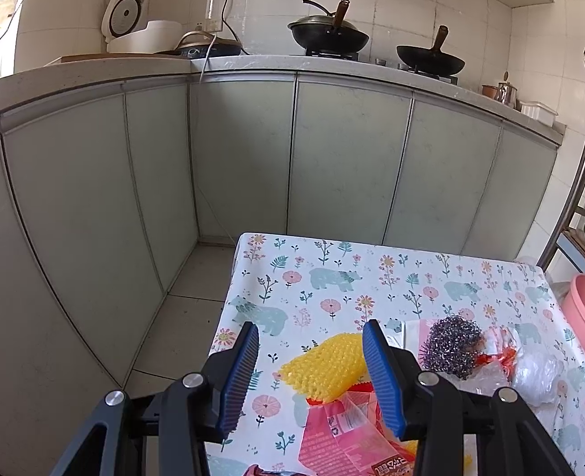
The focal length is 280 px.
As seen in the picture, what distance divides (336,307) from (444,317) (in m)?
0.135

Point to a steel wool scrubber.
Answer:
(454, 344)

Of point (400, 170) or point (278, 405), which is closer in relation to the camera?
point (278, 405)

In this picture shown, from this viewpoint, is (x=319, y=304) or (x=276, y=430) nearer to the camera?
(x=276, y=430)

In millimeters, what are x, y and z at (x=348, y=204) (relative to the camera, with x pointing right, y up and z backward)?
(212, 127, -1038)

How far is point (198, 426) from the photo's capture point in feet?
0.192

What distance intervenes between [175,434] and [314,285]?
0.282 meters

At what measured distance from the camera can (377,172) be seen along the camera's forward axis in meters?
0.957

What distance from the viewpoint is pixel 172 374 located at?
0.668 meters

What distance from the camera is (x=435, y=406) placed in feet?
0.186

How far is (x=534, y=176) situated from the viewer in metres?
0.848

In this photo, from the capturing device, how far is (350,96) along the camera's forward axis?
2.703 feet

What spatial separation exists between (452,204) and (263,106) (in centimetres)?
81.8

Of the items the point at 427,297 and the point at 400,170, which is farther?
the point at 400,170

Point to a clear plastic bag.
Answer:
[534, 371]

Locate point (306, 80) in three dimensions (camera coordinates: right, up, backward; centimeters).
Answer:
(3.6, 52.1, -80.6)

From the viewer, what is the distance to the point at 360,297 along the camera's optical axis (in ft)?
1.025

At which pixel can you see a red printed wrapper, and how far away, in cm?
(351, 443), 15.2 cm

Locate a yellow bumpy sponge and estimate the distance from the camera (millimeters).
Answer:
(328,371), 192 millimeters

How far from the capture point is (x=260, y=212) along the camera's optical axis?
1.081 metres

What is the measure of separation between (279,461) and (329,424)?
49 mm
